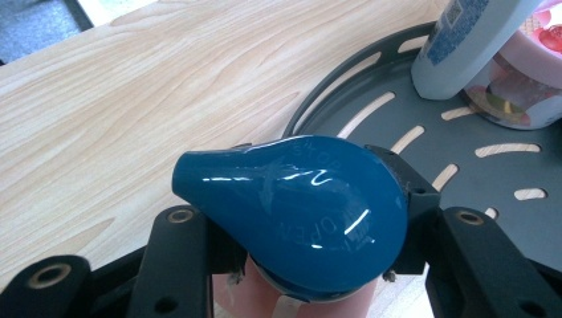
**Question:** Give your best guess for how wide the glossy blue flip cap is.
**Answer:** 4.7 cm

**Question:** what depth is the tray at
**Answer:** 22.7 cm

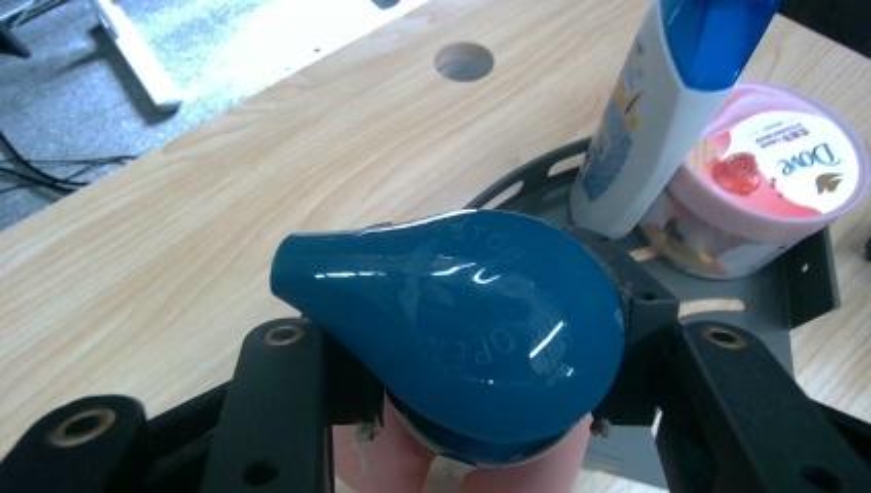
**Question:** what depth is the glossy blue flip cap at (467, 298) at
**Answer:** 6.9 cm

